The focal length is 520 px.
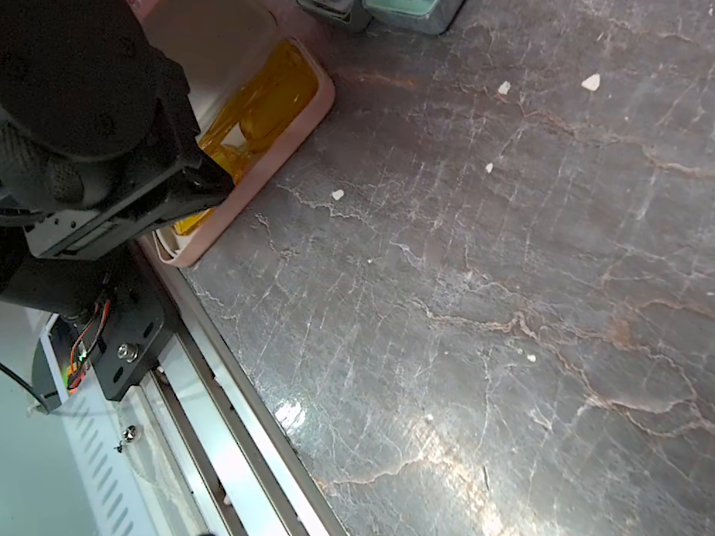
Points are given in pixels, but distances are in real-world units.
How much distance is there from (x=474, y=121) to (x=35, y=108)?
0.18 metres

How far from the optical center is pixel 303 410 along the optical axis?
0.973ft

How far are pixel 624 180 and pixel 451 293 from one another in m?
0.10

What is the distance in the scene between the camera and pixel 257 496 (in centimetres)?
30.0

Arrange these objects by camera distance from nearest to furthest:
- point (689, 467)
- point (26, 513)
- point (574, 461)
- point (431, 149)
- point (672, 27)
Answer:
point (689, 467), point (574, 461), point (672, 27), point (431, 149), point (26, 513)

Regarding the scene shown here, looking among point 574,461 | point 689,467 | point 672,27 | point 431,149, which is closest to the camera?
point 689,467

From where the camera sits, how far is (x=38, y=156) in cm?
21.1

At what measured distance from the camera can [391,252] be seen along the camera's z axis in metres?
0.29

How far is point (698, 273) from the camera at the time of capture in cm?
18.2

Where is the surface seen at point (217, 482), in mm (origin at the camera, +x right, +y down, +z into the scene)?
(-75, 115, 326)

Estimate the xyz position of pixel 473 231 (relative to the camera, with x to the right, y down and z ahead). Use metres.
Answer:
(0.060, -0.017, 0.257)

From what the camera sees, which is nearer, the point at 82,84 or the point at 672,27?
the point at 82,84

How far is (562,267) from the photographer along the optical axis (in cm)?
22.1

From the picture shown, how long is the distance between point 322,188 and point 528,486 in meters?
0.21

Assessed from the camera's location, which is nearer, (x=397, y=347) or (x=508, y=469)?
(x=508, y=469)

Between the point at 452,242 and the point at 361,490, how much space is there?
0.12 meters

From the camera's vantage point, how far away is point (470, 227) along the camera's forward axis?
259 mm

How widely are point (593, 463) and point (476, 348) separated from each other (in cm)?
7.1

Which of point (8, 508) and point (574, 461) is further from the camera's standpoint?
point (8, 508)

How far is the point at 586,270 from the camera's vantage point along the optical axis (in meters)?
0.21

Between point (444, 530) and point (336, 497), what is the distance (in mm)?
63

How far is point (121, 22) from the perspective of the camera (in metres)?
0.20

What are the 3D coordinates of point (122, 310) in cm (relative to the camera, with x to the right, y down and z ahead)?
(-15.8, 2.9, 41.8)
